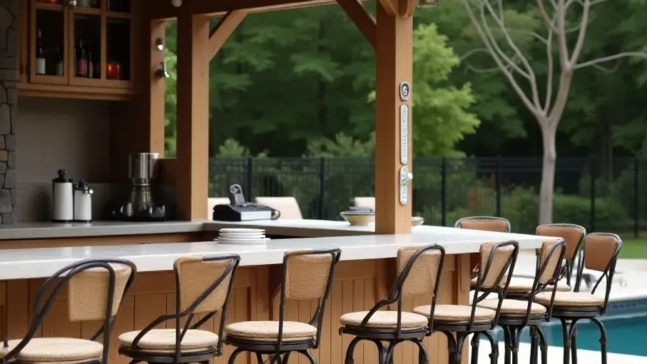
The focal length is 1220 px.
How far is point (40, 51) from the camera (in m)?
8.789
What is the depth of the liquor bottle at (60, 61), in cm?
886.7
